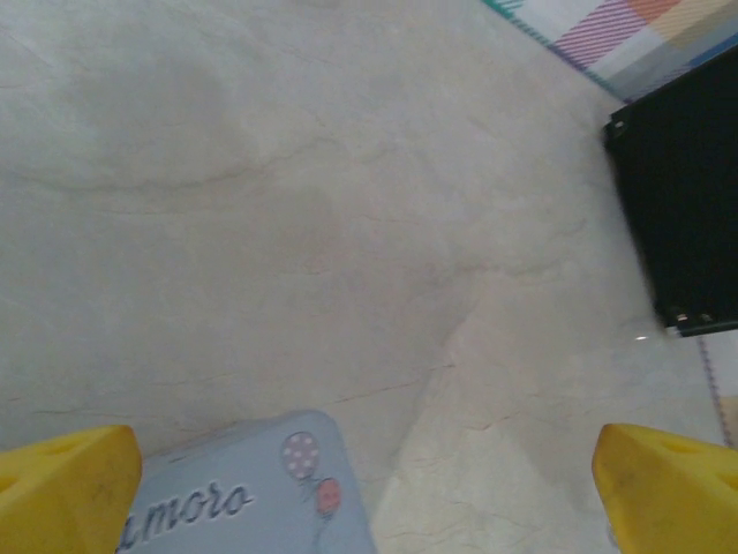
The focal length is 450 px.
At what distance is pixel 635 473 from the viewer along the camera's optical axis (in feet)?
0.26

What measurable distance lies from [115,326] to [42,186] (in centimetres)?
7.5

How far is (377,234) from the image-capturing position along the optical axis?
32.7 cm

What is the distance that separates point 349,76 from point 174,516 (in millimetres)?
322

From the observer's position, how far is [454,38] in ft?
1.52

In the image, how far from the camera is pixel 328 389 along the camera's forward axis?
270mm

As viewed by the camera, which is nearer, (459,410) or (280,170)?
(280,170)

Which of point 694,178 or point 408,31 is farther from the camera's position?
point 694,178

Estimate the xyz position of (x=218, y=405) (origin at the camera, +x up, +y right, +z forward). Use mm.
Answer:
(-65, -74, 232)

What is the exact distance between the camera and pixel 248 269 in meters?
0.26

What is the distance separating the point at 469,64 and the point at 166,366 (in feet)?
1.36

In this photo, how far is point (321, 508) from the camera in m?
0.17

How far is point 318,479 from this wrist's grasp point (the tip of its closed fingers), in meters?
0.09

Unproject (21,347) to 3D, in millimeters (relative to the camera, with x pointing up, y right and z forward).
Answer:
(-30, -146, 192)

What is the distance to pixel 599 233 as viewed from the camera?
527mm

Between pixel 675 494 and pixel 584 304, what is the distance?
433 millimetres

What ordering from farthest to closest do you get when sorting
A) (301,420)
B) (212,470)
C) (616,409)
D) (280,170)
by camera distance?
(616,409) → (280,170) → (301,420) → (212,470)

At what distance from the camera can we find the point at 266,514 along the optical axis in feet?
0.52

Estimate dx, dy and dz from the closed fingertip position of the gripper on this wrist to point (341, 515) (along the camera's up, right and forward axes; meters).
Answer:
(-0.056, -0.009, 0.081)

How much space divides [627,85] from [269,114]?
26.72 inches

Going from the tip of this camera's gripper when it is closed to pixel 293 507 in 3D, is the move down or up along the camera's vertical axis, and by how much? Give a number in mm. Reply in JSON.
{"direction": "down", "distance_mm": 48}

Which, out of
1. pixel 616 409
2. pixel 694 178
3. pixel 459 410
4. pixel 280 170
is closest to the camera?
pixel 280 170

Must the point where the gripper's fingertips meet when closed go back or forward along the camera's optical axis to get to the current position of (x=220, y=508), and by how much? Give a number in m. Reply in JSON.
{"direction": "forward", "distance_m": 0.057}

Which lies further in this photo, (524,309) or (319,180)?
(524,309)

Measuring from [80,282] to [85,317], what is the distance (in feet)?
0.06

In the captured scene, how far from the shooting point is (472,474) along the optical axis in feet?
1.04

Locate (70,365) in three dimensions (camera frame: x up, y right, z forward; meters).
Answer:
(-0.039, -0.130, 0.200)
